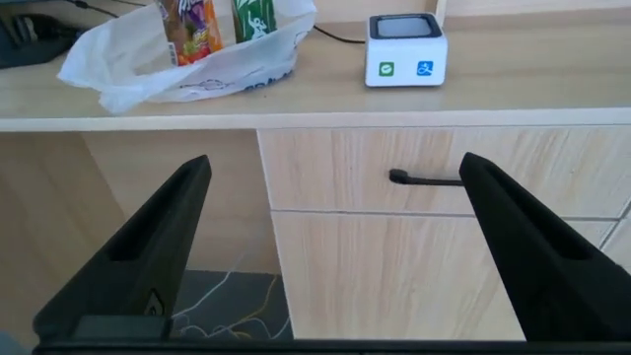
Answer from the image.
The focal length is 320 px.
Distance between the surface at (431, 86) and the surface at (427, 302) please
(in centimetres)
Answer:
37 centimetres
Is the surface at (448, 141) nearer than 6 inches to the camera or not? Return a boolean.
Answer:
false
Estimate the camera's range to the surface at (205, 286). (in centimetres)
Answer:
130 centimetres
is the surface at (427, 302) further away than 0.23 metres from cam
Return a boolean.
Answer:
true
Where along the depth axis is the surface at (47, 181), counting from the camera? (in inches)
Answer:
37 inches
